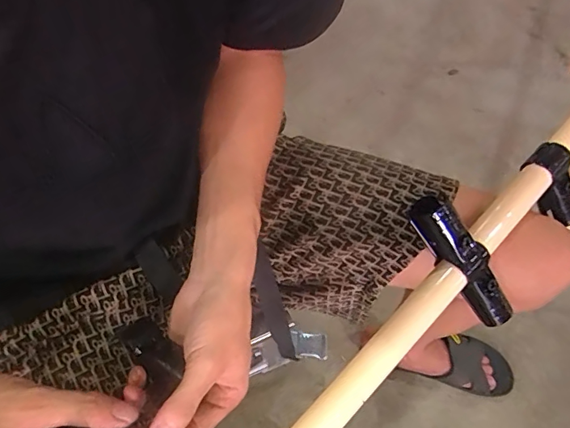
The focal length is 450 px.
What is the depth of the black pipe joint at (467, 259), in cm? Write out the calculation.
Endpoints: (419, 198), (508, 319)
Real size: about 13.0 cm
Size in pixels = sqrt((508 - 419)^2 + (319 - 198)^2) = 150 px
Depth = focal length * real size / size in pixels = 450 * 13.0 / 150 = 39.0 cm
